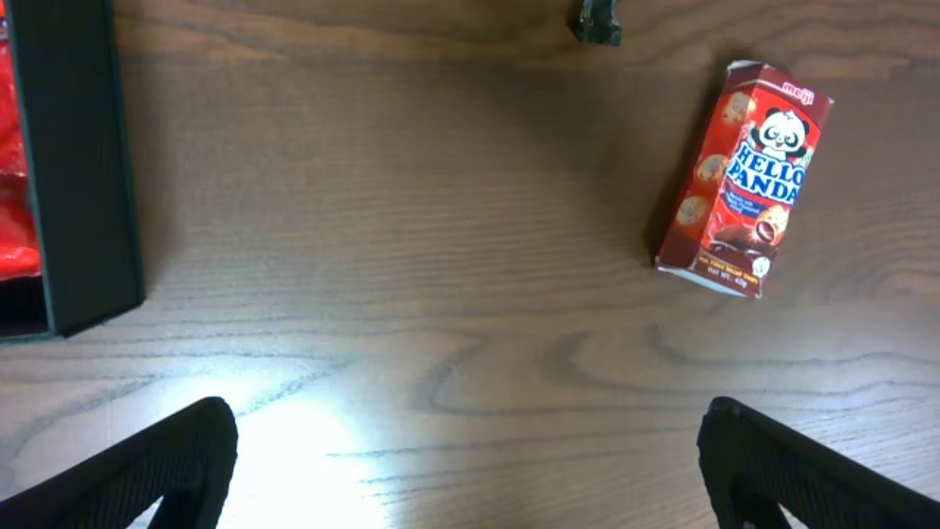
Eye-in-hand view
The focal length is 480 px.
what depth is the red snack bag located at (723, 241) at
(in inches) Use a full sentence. From the viewpoint of this photo, the red snack bag located at (723, 241) is 12.1 inches away.
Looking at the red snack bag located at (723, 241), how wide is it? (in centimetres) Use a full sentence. The estimated width of the red snack bag located at (723, 241) is 6.5 centimetres.
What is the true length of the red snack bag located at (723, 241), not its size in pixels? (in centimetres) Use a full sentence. Measured along its longest side, the red snack bag located at (723, 241) is about 14.4 centimetres.
